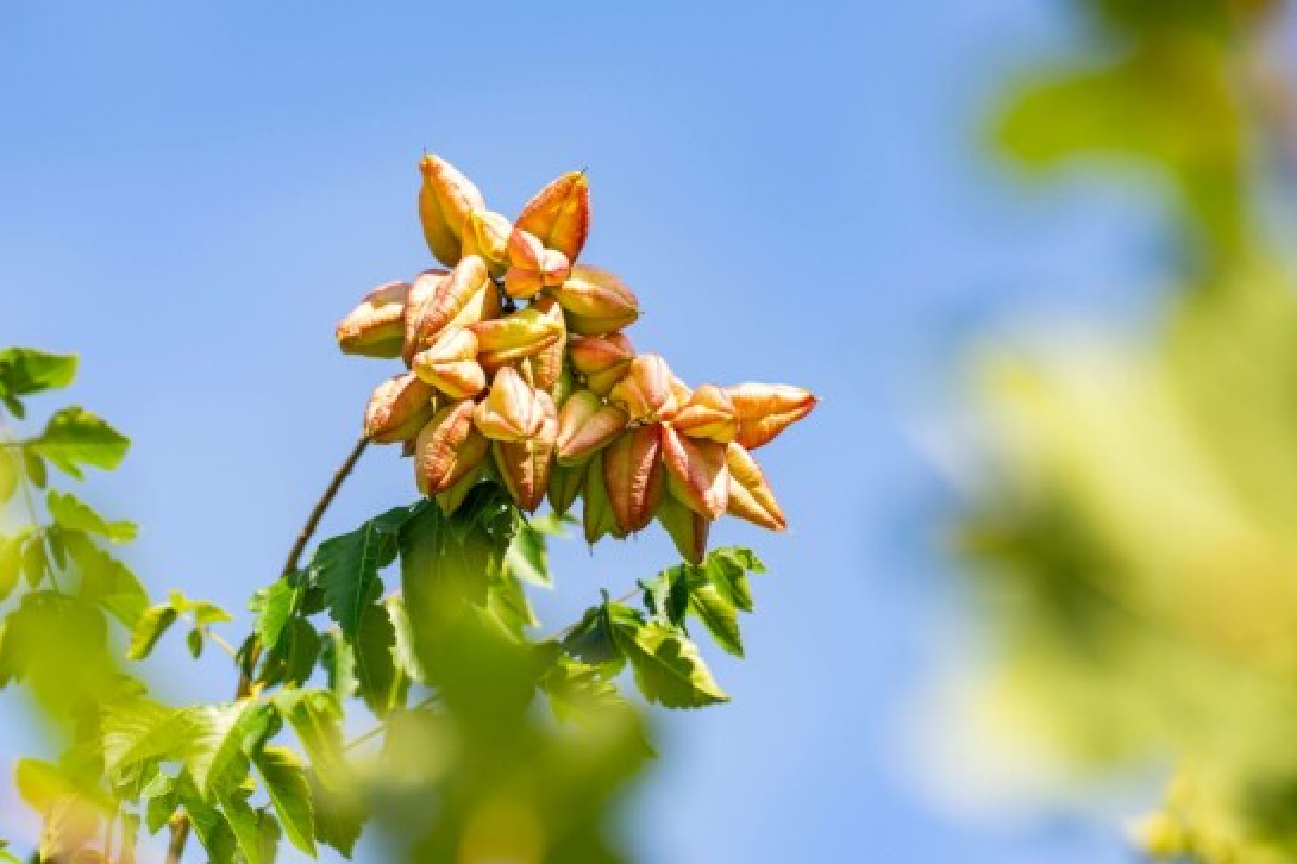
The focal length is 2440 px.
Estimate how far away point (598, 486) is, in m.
0.96
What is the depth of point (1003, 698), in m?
0.44
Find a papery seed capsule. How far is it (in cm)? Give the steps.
Position in the image: (446, 208)
Edge pixels: (439, 158), (450, 265)
Span in the image = √((450 - 439)² + (265 - 158)²) = 108 px
True span ≈ 4.4 cm
Depth = focal length · true span / span in the image = 2440 · 4.4 / 108 = 99.4 cm
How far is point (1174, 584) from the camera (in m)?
0.44
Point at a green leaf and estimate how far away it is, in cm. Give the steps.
Position in the image: (358, 567)
Edge pixels: (331, 617), (396, 508)
Span in the image = √((396 - 331)² + (617 - 508)²) = 127 px
True span ≈ 4.8 cm
Depth = focal length · true span / span in the image = 2440 · 4.8 / 127 = 92.2 cm
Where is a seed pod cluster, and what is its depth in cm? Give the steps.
Position in the image: (555, 379)
Edge pixels: (389, 284), (784, 527)
Span in the image = √((784 - 389)² + (527 - 284)²) = 464 px
True span ≈ 18.1 cm
Depth = focal length · true span / span in the image = 2440 · 18.1 / 464 = 95.2 cm
